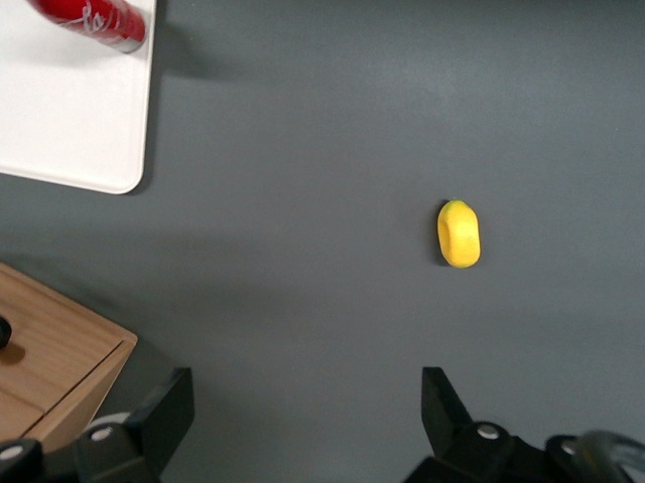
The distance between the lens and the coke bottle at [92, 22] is 349 millimeters.
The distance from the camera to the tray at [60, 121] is 452 millimeters.
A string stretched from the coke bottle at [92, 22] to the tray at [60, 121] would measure 154 millimeters.
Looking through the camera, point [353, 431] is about 578 millimeters away.
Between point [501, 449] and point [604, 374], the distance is 619 millimeters.
